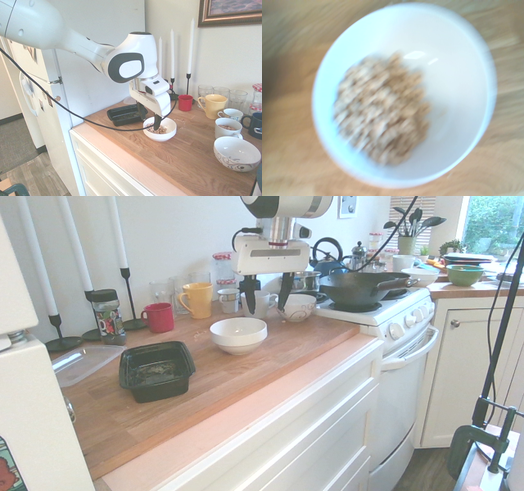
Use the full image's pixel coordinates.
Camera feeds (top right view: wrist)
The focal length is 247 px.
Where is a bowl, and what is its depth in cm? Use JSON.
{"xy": [458, 82], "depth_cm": 25.2}
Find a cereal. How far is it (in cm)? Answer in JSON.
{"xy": [382, 122], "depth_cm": 24.7}
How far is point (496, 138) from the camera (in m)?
0.258
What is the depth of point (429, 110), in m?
0.259
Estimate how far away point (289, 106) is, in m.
0.278
